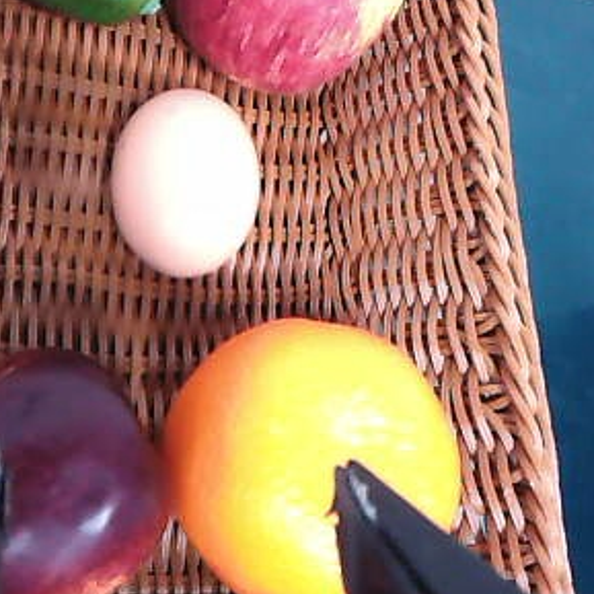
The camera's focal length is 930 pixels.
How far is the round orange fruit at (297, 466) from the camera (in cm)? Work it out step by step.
True span ≈ 7.3 cm
Endpoints: (198, 548), (416, 369)
Span in the image = √((416 - 198)² + (548 - 369)²) = 282 px
Distance from the camera = focal length × true span / span in the image = 930 × 7.3 / 282 = 24.1 cm
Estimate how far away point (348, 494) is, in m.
0.12
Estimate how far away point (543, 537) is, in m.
0.25
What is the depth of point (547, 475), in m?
0.26
